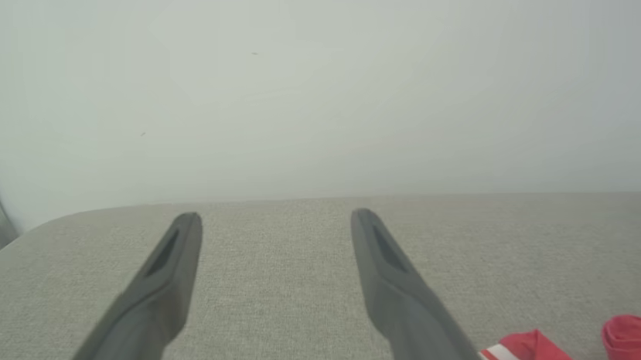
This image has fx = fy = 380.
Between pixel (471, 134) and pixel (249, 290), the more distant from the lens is pixel (471, 134).
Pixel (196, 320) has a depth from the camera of 28 centimeters.
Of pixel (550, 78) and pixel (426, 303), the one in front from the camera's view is pixel (426, 303).
